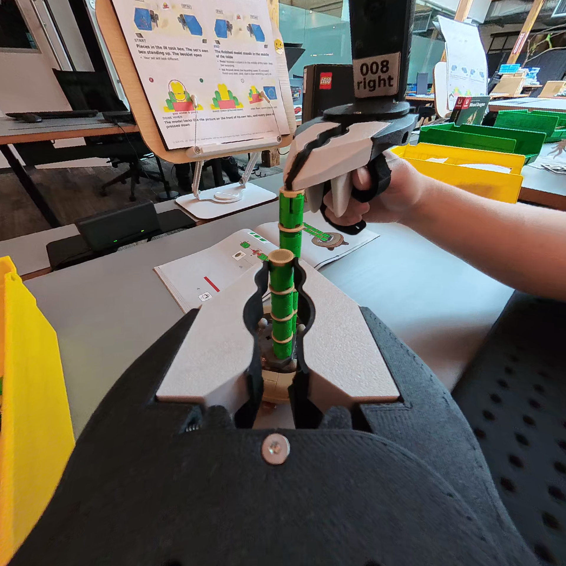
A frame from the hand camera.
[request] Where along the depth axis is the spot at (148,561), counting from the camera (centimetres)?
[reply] 3.7 cm
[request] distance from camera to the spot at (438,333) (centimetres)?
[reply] 29.5 cm
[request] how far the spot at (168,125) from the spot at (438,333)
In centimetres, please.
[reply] 52.5 cm
